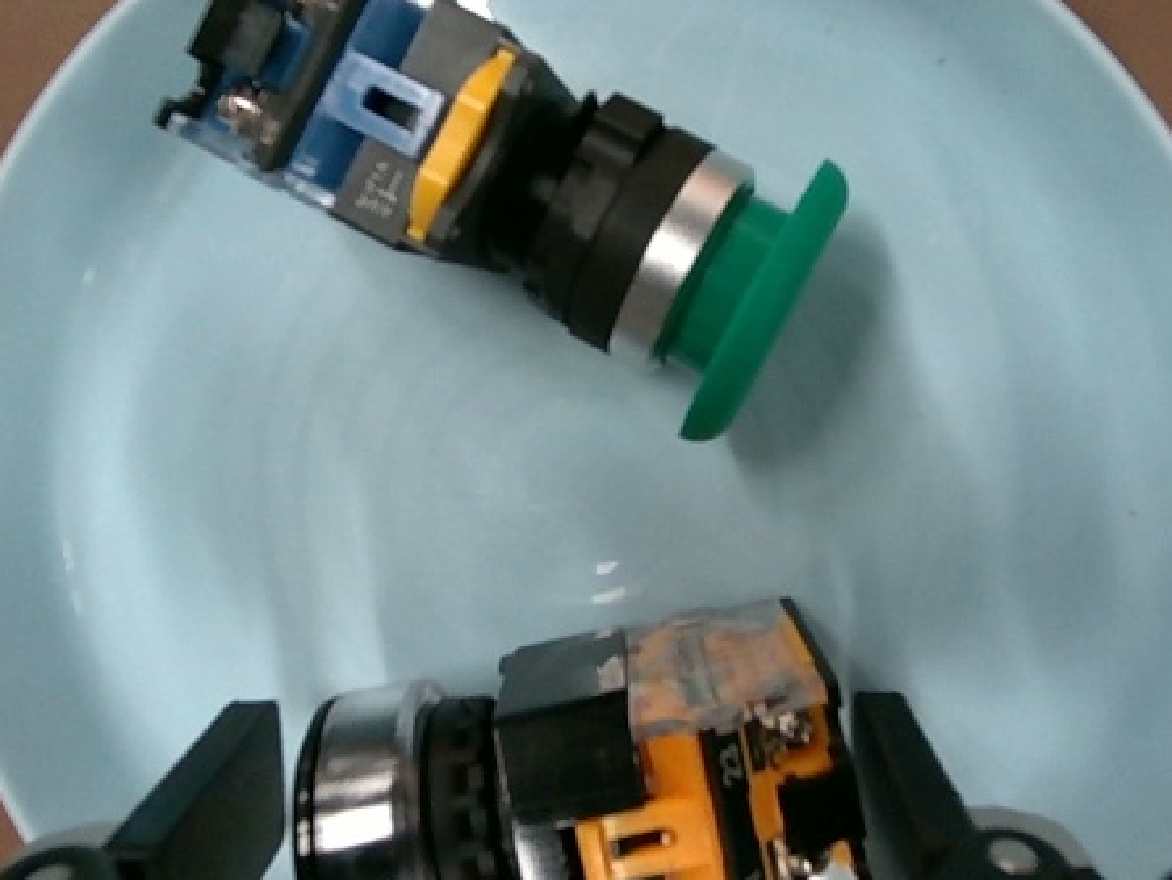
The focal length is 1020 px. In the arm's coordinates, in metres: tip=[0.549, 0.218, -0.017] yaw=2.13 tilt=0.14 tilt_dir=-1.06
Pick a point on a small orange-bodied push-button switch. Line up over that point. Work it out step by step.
Small orange-bodied push-button switch: at (603, 799)
Where the gripper would land: (572, 721)
Offset right in the picture ~ 0.012 m
Offset up in the picture ~ 0.012 m, ignoring height (the point only appears below the landing spot because of the viewpoint)
Picture right, in the arm's axes = (cos(yaw), sin(yaw)) = (cos(2.13), sin(2.13)) = (-0.531, 0.848)
Picture up, in the arm's axes = (-sin(yaw), cos(yaw)) = (-0.848, -0.531)
Move = offset right * picture right + offset up * picture up = 0.012 * (-0.531, 0.848) + 0.012 * (-0.848, -0.531) = (-0.017, 0.004) m
New position = tip + move = (0.549, 0.218) + (-0.017, 0.004) = (0.532, 0.222) m
Distance to move = sqrt((-0.017)**2 + 0.004**2) = 0.017 m
Lined up before the move (within 0.02 m)? 0.017 < 0.02, so yes
